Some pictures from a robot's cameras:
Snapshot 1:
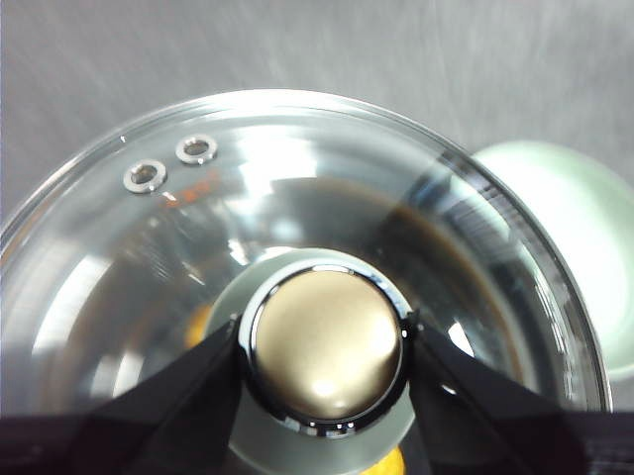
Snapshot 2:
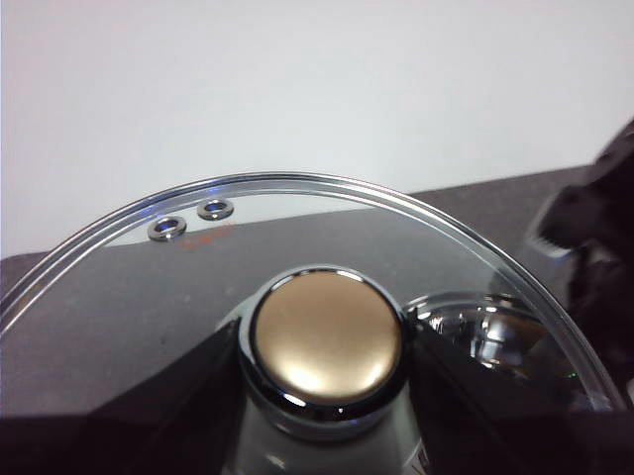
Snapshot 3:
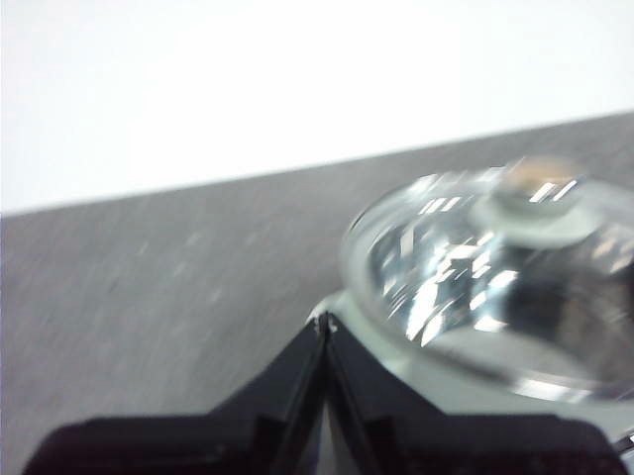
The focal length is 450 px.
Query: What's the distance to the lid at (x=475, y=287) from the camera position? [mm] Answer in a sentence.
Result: It's 397 millimeters away.
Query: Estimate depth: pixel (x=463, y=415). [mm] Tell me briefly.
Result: Maybe 57 millimeters.
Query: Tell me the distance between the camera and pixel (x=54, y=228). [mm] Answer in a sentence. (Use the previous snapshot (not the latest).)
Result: It's about 813 millimeters away.
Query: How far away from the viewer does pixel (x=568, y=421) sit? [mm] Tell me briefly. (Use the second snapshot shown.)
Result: Depth: 58 millimeters.
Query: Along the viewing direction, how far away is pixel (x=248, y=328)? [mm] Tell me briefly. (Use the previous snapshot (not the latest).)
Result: 110 millimeters.
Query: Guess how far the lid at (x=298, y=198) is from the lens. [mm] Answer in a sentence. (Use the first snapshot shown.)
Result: The camera is 194 millimeters from the lid at (x=298, y=198).
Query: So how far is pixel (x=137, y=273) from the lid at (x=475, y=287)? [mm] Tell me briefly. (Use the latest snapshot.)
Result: Roughly 387 millimeters in a straight line.
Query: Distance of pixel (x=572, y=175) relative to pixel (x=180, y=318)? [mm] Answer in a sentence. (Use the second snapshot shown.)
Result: The distance is about 819 millimeters.
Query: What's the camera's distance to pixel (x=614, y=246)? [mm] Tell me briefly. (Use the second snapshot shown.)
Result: Around 254 millimeters.
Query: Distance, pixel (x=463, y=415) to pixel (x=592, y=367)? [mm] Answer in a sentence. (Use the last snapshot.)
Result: They're about 360 millimeters apart.
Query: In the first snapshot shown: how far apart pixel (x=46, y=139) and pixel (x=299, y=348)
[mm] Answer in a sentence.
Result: The distance is about 374 millimeters.
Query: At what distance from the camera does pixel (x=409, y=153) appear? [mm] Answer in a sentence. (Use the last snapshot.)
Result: The camera is 806 millimeters from pixel (x=409, y=153).
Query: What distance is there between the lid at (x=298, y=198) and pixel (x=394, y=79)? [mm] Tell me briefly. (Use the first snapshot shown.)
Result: Best guess: 321 millimeters.
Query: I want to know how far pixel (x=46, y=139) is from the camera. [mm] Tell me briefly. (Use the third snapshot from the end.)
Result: Roughly 382 millimeters from the viewpoint.
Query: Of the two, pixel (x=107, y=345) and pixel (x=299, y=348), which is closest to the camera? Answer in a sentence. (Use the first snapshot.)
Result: Pixel (x=299, y=348) is nearer.
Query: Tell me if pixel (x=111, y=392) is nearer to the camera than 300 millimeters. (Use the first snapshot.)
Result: Yes
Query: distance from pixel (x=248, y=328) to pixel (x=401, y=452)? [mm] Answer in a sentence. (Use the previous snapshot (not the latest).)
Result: They're about 55 millimeters apart.
